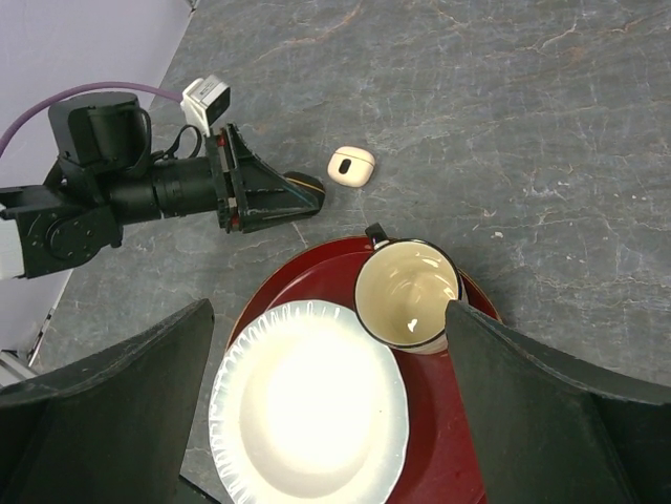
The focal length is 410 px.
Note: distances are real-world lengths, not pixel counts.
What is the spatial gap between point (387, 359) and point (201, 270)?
0.958 feet

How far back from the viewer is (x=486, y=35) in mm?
472

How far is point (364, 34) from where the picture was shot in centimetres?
54.9

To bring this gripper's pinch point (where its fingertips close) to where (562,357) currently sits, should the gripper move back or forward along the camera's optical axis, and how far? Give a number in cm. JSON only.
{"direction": "back", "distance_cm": 5.7}

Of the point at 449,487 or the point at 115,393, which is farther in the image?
the point at 449,487

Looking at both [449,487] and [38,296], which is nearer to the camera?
[449,487]

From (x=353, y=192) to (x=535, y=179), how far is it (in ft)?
0.629

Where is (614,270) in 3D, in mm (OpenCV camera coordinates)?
(243, 15, 350)

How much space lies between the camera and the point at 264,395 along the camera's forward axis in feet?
1.386

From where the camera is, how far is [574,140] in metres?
0.397

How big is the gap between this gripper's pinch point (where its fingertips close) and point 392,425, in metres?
0.238

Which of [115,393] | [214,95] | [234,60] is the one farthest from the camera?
[234,60]

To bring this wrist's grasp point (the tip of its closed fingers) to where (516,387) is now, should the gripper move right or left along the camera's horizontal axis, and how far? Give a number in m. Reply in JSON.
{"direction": "right", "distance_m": 0.043}

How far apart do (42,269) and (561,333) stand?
43.8 cm

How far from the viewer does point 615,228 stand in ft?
1.178

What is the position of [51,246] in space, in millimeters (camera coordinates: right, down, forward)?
(-228, -5, 328)

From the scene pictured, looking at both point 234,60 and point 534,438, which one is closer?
point 534,438

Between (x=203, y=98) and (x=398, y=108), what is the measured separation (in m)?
0.224

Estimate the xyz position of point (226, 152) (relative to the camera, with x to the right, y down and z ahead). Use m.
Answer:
(-0.106, -0.099, 0.407)

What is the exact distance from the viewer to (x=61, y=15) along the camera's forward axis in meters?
0.622

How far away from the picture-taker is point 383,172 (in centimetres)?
47.2

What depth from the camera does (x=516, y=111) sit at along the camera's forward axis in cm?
42.9

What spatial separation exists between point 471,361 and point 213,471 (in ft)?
1.375

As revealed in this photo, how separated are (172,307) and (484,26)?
0.519m

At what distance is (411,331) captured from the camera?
39.0 cm

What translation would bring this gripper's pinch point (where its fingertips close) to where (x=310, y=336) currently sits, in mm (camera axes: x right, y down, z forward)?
(-21, 64, 267)

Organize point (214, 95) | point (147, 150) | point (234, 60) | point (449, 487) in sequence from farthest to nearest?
point (234, 60), point (214, 95), point (147, 150), point (449, 487)
